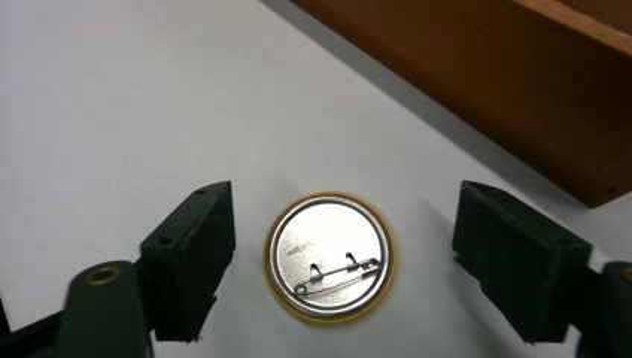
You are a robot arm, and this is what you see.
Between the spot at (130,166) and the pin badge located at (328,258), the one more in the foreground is the pin badge located at (328,258).
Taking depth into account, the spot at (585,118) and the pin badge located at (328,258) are 8.5 cm apart.
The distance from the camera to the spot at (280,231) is 11.1 cm.
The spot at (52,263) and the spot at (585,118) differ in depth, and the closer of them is the spot at (585,118).
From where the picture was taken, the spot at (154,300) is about 6.2 cm away.
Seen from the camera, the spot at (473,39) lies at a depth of 10.2 cm.
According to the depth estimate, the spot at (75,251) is 11.9 cm from the camera.
